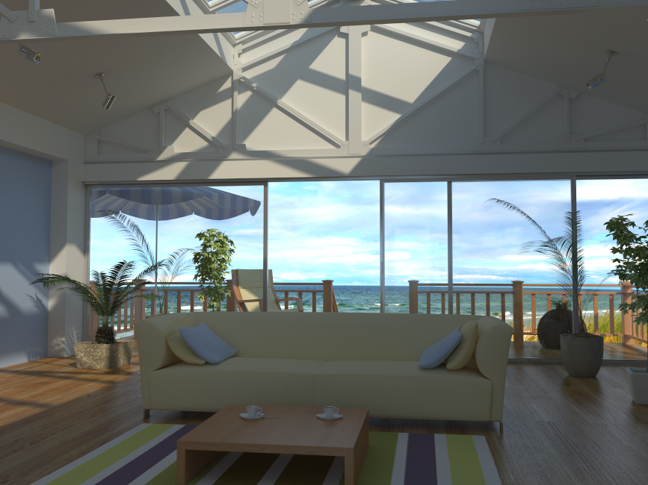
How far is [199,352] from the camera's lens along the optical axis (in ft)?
14.2

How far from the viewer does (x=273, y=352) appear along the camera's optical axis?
483cm

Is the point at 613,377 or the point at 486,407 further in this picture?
the point at 613,377

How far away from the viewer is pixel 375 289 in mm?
13830

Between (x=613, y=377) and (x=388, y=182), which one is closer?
(x=613, y=377)

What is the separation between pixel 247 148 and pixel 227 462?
4.77 meters

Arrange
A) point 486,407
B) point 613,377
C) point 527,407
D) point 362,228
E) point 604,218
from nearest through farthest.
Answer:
point 486,407
point 527,407
point 613,377
point 604,218
point 362,228

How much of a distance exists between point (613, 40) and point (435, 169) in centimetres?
222

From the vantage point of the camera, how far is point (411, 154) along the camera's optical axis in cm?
719

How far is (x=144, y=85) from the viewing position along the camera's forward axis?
7.06 metres

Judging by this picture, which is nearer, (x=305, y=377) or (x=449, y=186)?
(x=305, y=377)

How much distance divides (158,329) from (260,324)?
2.75 feet

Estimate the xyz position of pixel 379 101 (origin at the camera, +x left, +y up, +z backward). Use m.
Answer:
(-0.61, 1.57, -7.35)

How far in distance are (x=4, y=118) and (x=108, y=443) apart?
394cm

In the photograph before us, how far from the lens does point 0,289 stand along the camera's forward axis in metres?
6.56

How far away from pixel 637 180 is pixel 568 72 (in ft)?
4.58

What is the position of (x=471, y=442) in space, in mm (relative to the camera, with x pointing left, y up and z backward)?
(-828, -1118, -3721)

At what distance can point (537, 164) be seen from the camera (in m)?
6.97

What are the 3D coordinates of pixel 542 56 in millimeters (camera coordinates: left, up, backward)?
(-2130, 1814, -6425)

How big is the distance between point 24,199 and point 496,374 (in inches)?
207

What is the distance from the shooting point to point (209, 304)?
6934 mm

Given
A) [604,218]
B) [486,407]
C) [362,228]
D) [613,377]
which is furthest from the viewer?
[362,228]

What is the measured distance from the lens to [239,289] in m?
7.52
